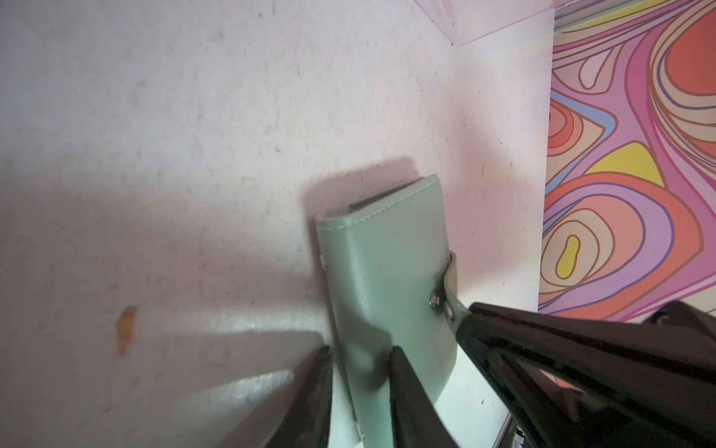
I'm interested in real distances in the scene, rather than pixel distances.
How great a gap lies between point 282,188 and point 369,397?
80 millimetres

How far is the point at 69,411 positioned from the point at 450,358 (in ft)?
0.48

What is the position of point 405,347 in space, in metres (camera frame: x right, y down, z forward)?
(0.019, 0.049, 0.103)

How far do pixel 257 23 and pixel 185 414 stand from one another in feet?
0.33

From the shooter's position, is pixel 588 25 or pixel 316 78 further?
pixel 588 25

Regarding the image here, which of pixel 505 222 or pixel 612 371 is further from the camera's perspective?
pixel 505 222

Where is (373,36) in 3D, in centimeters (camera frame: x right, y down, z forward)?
(0.6, -7.4, 10.8)

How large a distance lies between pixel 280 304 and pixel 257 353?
1.5 cm

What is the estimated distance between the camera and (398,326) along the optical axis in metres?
0.10

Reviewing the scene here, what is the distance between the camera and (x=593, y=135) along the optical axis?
54.8 cm

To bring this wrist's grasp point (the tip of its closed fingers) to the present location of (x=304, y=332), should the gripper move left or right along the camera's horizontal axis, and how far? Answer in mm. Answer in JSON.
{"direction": "left", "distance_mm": 19}

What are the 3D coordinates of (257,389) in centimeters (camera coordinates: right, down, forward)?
(-3.2, 4.9, 7.8)

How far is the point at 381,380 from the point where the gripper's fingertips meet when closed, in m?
0.01

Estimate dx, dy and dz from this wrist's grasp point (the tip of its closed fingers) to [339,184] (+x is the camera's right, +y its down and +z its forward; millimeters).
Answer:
(-7, -64, 3)

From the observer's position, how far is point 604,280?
0.52 m

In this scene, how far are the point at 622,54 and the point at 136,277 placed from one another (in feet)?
2.75

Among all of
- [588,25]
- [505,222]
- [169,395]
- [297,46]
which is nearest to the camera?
[169,395]

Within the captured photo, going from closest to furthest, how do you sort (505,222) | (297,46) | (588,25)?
(297,46) < (505,222) < (588,25)

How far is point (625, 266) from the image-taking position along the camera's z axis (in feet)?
1.65

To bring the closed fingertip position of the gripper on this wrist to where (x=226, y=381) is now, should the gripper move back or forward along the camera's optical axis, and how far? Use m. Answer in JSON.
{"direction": "back", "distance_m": 0.023}

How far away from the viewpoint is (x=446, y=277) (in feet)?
0.41

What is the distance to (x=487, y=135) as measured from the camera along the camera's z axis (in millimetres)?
232

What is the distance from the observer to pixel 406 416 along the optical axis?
0.06m

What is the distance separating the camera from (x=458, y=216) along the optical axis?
0.19 metres

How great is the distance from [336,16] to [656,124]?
71.9 cm

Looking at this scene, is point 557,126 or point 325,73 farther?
point 557,126

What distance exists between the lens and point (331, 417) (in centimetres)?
10.2
